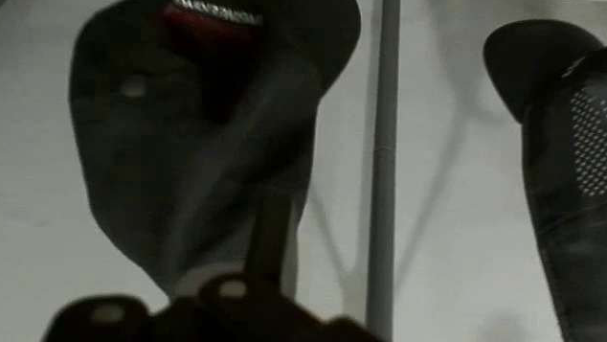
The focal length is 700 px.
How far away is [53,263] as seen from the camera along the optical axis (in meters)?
0.91

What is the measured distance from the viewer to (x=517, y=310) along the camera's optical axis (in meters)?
0.86

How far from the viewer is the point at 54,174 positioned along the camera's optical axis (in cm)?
101.4

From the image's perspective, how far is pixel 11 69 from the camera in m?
1.18

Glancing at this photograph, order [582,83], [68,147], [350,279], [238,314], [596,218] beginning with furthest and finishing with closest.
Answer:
[68,147], [350,279], [582,83], [596,218], [238,314]

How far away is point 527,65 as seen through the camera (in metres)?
0.46

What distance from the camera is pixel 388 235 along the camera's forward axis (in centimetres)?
75.6

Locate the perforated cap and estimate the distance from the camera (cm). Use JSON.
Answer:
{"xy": [604, 129], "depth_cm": 38.6}

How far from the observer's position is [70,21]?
1.28 meters

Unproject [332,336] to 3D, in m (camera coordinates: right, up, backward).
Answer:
(0.004, -0.023, -0.096)

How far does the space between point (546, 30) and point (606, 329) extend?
0.22 metres

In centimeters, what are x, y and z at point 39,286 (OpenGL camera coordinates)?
(-31.7, -14.0, -88.1)

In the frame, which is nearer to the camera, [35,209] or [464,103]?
[35,209]

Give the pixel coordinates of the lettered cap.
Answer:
(192, 102)

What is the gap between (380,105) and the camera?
89.7 centimetres

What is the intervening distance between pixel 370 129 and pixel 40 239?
1.621 ft

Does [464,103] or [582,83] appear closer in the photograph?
[582,83]

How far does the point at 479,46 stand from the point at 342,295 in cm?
61.0

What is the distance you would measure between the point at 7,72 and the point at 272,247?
116.0cm
